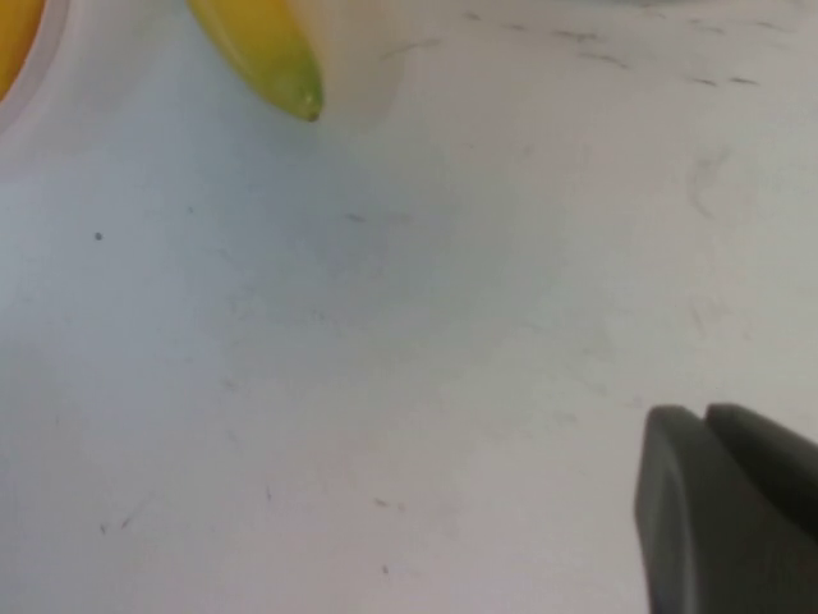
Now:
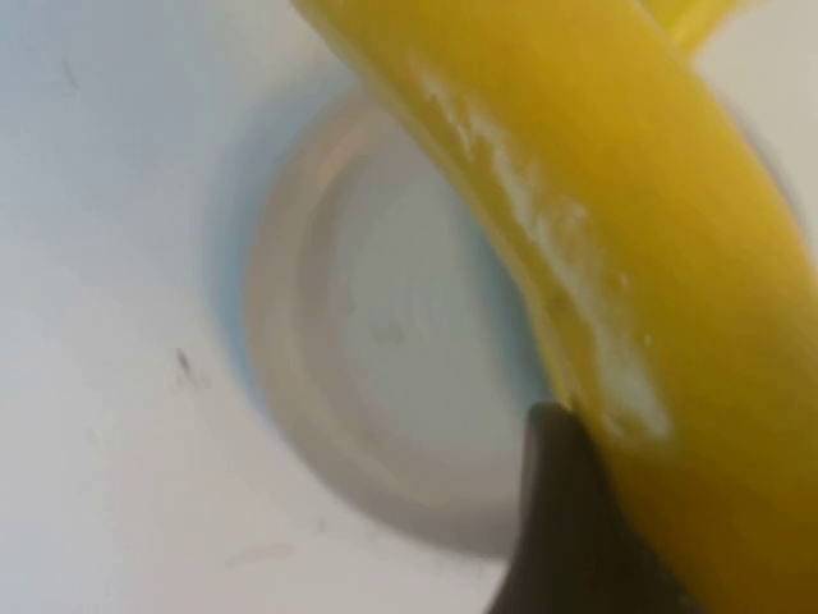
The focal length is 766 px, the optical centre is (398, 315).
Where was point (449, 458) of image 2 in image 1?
out of view
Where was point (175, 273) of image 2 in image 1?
out of view
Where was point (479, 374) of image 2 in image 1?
out of view
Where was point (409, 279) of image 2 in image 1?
out of view
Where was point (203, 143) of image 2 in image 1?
out of view
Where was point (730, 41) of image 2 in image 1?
out of view
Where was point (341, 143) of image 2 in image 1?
out of view
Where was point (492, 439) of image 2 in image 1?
out of view
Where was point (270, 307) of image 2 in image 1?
out of view
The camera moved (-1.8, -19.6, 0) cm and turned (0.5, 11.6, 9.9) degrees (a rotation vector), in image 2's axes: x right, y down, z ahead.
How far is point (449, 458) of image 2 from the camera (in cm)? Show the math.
Match in image 1: out of view, so can't triangulate
Depth by eye ≈ 29.3 cm
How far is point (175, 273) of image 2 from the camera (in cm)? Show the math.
Match in image 1: out of view, so can't triangulate
Depth by eye ≈ 29.3 cm
